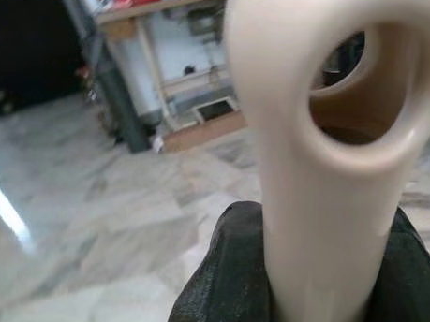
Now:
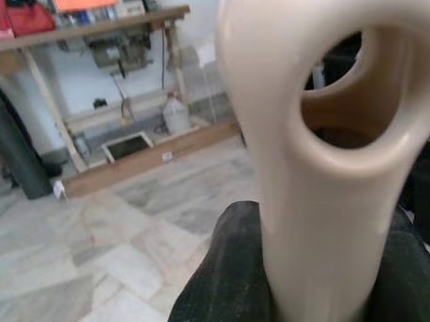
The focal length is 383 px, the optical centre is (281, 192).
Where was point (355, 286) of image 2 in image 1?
on the gripper
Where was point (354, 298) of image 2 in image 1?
on the gripper
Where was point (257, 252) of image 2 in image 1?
on the gripper
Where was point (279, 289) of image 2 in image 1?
on the gripper
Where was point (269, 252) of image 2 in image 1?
on the gripper
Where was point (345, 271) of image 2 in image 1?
on the gripper
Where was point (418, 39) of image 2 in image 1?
on the gripper
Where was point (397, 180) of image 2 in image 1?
on the gripper
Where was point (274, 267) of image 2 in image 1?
on the gripper
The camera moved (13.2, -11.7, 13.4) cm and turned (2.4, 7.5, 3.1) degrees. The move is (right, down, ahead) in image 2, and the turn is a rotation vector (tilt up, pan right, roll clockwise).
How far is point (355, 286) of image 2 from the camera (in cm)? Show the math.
Same point in image 1: it moves with the camera, so can't triangulate
Depth ≈ 6.4 cm
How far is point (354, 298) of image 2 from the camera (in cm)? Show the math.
Same point in image 1: it moves with the camera, so can't triangulate
Depth ≈ 6.6 cm
